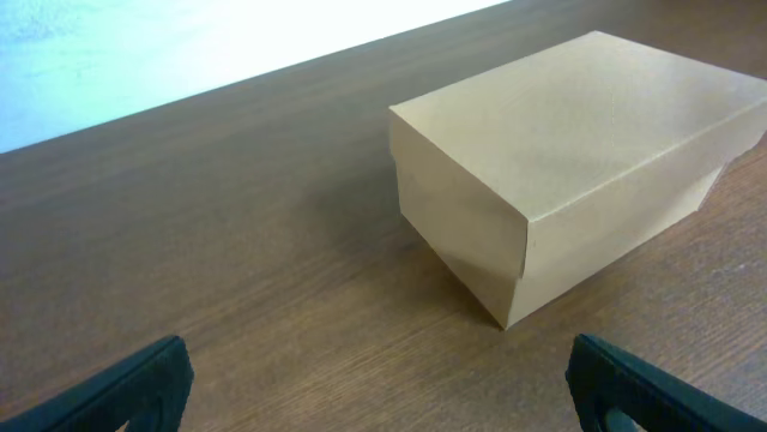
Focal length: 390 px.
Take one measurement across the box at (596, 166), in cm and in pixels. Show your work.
Physical size ≈ 15.8 cm
Edge pixels: (527, 56), (643, 241)
Size in the image = sqrt((643 - 527)^2 + (241 - 56)^2) = 218 px
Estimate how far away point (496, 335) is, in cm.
24.8
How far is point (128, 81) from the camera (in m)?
0.518
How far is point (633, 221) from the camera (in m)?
0.243
